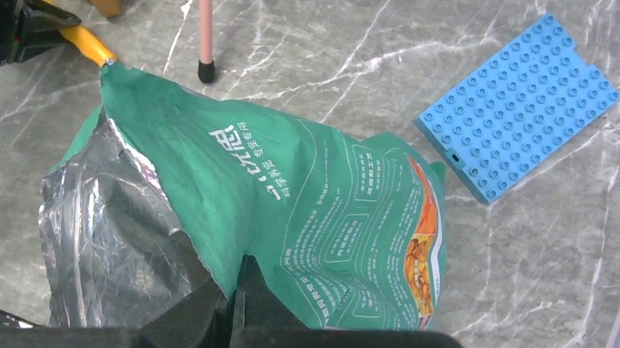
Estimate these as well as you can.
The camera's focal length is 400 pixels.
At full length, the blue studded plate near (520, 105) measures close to 7.5 in.
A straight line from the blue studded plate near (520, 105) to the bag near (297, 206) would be 16.4 in long.
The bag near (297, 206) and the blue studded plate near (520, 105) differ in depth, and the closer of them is the bag.
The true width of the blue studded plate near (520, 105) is 5.0 in.
